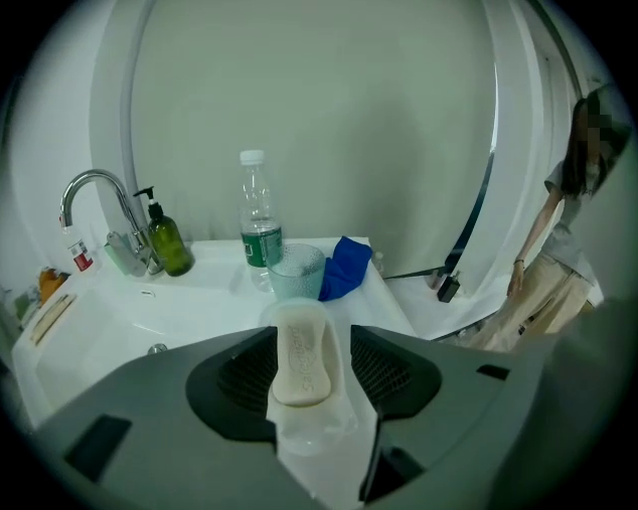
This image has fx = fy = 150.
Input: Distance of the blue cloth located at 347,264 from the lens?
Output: Somewhere near 0.305m.
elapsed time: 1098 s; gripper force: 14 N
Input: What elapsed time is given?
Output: 1098 s
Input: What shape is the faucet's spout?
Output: A curved arch, like a hook
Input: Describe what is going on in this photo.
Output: A gripper holds a pale bar of soap in a whitish dish in front of a white sink counter. On the counter are a chrome faucet, a green pump bottle, a clear plastic bottle with a green label, a translucent cup and a blue cloth. A person in light trousers stands off to the right.
